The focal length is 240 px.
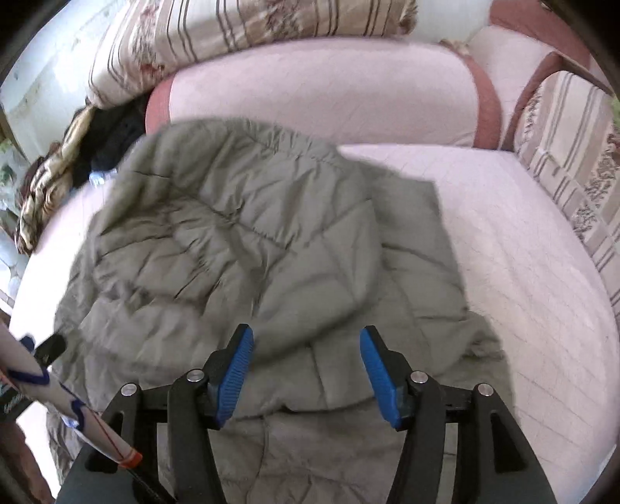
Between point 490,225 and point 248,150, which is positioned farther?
point 490,225

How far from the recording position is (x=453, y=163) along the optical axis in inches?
13.38

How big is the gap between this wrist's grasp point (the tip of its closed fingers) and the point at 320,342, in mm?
24

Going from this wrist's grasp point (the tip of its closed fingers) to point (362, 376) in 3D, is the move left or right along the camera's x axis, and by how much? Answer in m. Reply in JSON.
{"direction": "right", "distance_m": 0.034}

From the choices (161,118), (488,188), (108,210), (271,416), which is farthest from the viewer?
(161,118)

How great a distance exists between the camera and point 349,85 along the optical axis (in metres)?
0.318

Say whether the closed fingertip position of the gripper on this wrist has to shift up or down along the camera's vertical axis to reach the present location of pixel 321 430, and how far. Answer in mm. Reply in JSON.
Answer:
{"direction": "down", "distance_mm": 72}

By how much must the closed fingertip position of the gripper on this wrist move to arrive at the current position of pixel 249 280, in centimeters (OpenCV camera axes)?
(-4.2, -2.8, 3.8)

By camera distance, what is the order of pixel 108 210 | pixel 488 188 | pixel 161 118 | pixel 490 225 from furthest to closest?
pixel 161 118 → pixel 488 188 → pixel 490 225 → pixel 108 210

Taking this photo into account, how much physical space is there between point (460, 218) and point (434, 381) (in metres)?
0.278

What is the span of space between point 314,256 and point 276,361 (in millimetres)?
75

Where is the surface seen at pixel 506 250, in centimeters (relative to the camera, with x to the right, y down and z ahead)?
(26.2, -2.3, 23.2)

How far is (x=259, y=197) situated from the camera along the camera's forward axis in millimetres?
184

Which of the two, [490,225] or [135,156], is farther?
[490,225]

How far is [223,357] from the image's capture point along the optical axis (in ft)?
0.280

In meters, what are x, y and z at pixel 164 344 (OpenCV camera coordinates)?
(-0.101, 0.054, 0.140)

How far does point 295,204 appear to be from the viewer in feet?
0.589

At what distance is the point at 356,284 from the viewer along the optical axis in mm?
152

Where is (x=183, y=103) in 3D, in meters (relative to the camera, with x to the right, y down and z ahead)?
(-0.236, -0.314, 0.329)

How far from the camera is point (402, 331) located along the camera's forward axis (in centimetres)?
14.7

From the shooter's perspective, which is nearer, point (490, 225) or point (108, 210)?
point (108, 210)

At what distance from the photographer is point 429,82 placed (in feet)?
0.986

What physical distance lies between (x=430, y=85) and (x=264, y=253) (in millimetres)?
441

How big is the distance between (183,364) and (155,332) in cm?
3.3

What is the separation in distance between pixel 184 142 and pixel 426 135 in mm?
421

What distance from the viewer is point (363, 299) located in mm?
149

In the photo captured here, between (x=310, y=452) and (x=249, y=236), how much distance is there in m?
0.166
